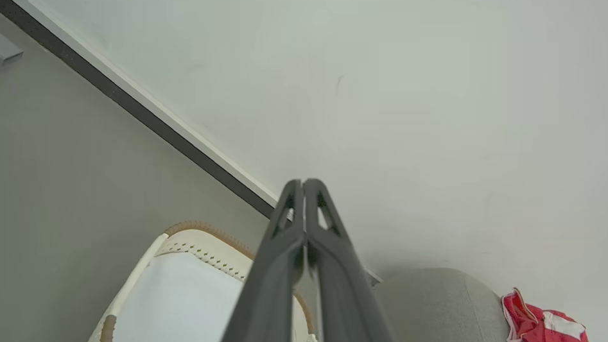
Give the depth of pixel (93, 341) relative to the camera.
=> Pixel (93, 341) sits about 34.8 centimetres away.
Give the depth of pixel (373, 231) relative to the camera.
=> Pixel (373, 231) sits about 80.1 centimetres away.
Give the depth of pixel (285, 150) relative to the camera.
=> Pixel (285, 150) sits about 68.5 centimetres away.
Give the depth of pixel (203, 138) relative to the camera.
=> Pixel (203, 138) sits about 68.7 centimetres away.
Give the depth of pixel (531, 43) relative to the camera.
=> Pixel (531, 43) sits about 50.5 centimetres away.
